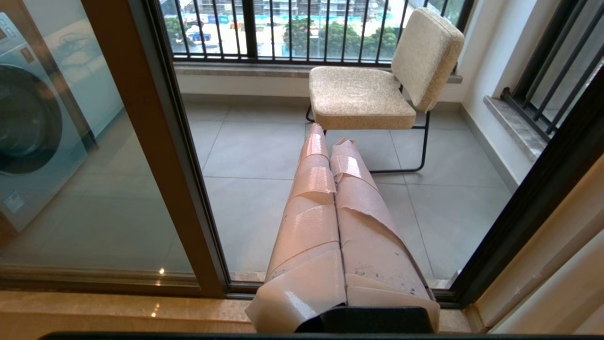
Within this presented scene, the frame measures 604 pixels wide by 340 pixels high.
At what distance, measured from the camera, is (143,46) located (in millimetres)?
539

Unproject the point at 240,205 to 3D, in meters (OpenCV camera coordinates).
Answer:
(-0.352, 0.156, 1.667)

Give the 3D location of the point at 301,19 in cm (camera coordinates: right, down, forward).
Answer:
(-1.8, -110.4, 210.1)

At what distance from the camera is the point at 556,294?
27.91 inches

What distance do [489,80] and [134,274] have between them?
7.305 feet

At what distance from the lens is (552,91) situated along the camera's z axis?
1570 millimetres

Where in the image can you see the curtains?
(556,265)

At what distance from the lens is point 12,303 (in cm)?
113.6

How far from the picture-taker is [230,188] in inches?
68.96

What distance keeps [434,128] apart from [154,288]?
1.977 meters

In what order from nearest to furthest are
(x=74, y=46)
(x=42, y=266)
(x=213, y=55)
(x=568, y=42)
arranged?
1. (x=74, y=46)
2. (x=42, y=266)
3. (x=568, y=42)
4. (x=213, y=55)

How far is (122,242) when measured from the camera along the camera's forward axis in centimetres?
99.1

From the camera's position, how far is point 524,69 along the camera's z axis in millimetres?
1782

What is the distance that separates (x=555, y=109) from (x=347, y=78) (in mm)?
1131

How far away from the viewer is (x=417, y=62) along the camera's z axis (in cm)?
155.4

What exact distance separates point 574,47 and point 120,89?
199.8 centimetres

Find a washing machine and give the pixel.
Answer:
(29,127)

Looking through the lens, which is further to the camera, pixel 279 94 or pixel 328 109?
pixel 279 94
